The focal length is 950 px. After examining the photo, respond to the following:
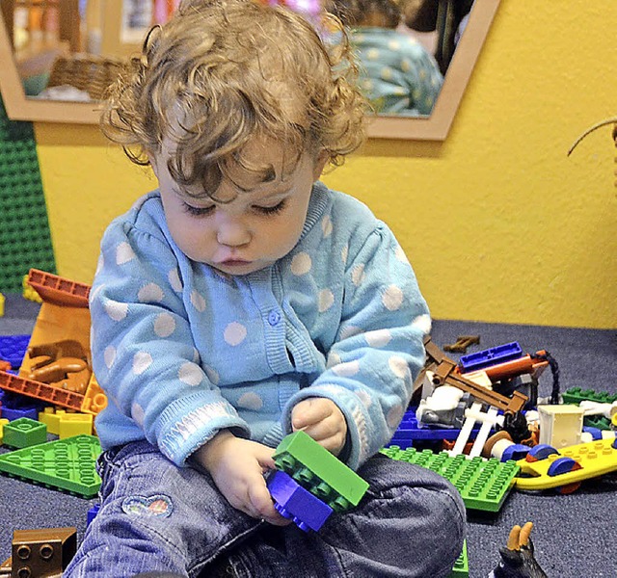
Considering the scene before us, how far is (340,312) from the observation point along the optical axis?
0.81 meters

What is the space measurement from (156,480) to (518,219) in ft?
4.31

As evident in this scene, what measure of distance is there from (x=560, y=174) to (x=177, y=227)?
1.28 metres

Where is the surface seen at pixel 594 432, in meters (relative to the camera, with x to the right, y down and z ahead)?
(0.35, 0.17, 1.16)

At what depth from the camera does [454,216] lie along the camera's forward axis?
188cm

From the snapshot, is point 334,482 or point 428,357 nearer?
point 334,482

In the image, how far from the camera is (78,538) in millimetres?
858

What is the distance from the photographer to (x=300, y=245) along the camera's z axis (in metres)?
0.80

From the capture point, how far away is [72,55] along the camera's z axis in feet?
6.07

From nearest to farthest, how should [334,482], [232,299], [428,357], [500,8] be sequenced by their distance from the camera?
[334,482] → [232,299] → [428,357] → [500,8]

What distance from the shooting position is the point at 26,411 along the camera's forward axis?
3.93ft

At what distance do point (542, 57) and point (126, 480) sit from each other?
1382 millimetres

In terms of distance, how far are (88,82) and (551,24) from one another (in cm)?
90

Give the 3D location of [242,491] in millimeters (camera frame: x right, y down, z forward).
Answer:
(-48, 147, 691)

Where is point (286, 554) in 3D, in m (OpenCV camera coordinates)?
(-0.02, 0.20, 0.72)

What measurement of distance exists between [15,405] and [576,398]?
29.2 inches

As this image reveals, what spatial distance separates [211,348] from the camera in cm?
77

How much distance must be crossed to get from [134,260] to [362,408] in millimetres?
219

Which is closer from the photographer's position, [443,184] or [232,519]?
[232,519]

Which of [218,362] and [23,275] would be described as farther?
[23,275]

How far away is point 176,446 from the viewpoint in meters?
0.70

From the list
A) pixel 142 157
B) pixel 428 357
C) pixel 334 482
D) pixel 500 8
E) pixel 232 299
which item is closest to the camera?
pixel 334 482

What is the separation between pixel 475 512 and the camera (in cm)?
96
